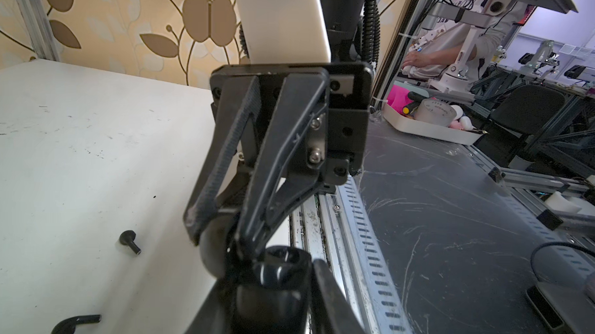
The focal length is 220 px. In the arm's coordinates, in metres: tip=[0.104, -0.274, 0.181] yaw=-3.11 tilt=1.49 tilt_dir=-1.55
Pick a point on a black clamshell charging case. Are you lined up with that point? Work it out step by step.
Black clamshell charging case: at (276, 277)
Spot straight below the gripper: (275, 273)
Offset right in the image ≈ -0.002 m
Offset up in the image ≈ -0.013 m
Image right, in the arm's axes = (cos(yaw), sin(yaw)) = (cos(-3.11), sin(-3.11)) = (-1.000, -0.032)
Image up, in the arm's axes = (-sin(yaw), cos(yaw)) = (0.032, -1.000)
Move = offset right × image right + offset up × image up = -0.002 × (-1.000, -0.032) + (-0.013) × (0.032, -1.000) = (0.002, 0.013) m
Goal = tip + move = (0.104, -0.274) + (0.002, 0.013) = (0.106, -0.261) m
Distance to move = √(0.002² + 0.013²) = 0.013 m
Lined up (within 0.02 m)? 0.013 < 0.02, so yes
